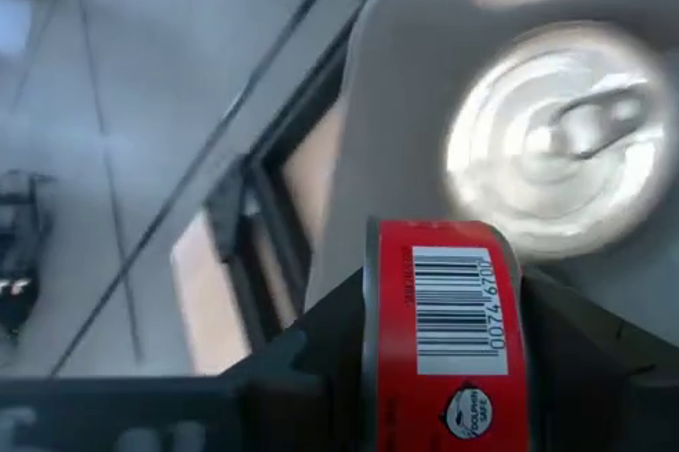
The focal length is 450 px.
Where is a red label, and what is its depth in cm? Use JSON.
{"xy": [451, 367], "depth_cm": 7.8}
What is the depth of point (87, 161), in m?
3.171
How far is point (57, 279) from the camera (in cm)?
326.7
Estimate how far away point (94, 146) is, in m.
3.102
